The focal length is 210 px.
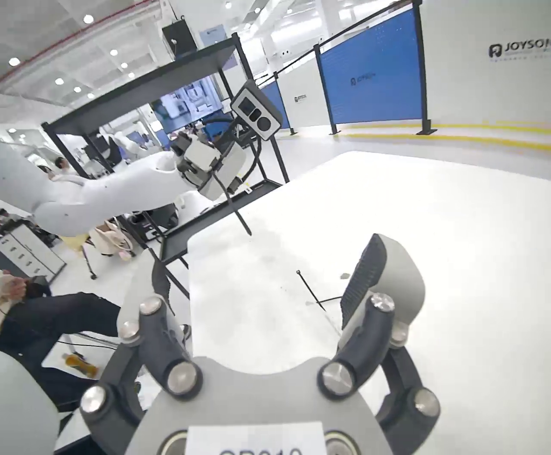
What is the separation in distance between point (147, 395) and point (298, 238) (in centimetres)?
48.1

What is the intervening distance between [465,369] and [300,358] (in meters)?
0.157

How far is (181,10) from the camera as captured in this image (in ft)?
6.237

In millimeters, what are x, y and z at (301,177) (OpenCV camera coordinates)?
(92, -123, 614)

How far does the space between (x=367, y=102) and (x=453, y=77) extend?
2.036 feet

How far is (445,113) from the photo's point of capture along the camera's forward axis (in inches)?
50.58

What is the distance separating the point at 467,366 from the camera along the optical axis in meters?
0.173

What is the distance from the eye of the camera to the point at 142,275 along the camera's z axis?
9.8 centimetres

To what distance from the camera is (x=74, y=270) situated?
1848 millimetres

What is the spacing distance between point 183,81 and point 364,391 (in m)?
1.028

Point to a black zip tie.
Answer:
(235,209)

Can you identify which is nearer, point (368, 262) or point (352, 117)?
point (368, 262)

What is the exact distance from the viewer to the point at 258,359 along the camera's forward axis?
25.3 cm

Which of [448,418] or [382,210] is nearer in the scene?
[448,418]

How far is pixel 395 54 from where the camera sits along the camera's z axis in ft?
4.313

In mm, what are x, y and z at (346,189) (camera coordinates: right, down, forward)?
(175, -69, 477)

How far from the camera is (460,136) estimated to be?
4.159 ft

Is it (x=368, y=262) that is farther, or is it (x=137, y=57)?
(x=137, y=57)
